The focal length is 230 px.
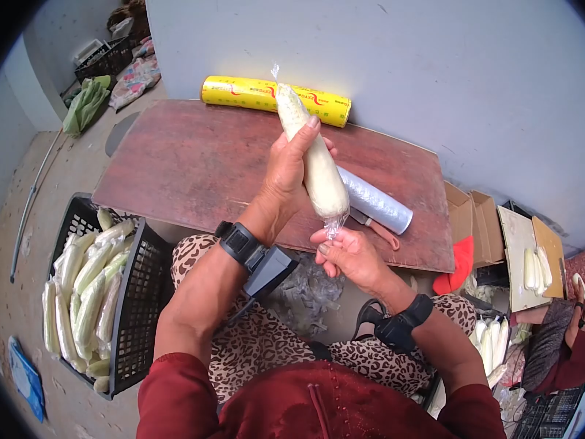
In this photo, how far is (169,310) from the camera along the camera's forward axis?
22.7 cm

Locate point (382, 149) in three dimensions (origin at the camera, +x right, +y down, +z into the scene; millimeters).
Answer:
(253, -202, 578)

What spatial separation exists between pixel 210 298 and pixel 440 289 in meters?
0.647

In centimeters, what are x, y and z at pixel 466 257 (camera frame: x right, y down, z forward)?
(50.7, 10.9, 50.6)

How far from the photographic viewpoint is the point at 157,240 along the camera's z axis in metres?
0.698

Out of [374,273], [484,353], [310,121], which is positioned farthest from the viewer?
[484,353]

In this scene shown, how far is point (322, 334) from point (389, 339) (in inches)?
17.07

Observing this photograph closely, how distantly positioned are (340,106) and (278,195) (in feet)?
1.283

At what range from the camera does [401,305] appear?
26.9 centimetres

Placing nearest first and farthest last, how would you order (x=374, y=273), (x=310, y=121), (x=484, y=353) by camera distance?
(x=310, y=121)
(x=374, y=273)
(x=484, y=353)

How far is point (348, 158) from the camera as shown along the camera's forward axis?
1.842 ft

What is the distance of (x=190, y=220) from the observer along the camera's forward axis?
0.439 metres

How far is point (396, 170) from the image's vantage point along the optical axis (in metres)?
0.550

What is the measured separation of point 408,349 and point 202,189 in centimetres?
49.7

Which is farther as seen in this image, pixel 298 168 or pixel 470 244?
pixel 470 244

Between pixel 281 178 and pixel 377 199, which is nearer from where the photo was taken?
pixel 281 178

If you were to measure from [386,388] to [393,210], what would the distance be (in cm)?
33.7

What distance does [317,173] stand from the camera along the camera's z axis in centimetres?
27.8

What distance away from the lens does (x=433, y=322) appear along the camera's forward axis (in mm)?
250

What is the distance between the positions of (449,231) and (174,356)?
2.121ft

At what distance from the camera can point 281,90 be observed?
25.3 centimetres

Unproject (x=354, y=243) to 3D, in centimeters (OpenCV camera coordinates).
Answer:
(8.7, 3.3, 30.5)
